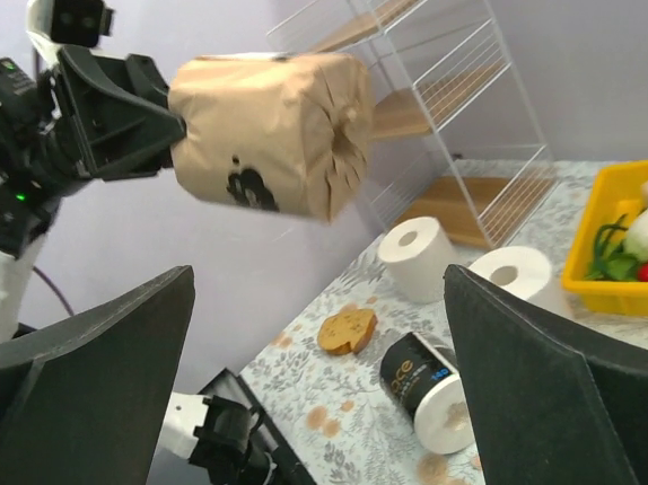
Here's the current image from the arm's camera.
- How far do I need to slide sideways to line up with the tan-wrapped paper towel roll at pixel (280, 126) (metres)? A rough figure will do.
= left by 0.02
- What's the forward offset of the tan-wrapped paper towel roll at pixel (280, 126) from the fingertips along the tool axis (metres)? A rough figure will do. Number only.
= 0.12
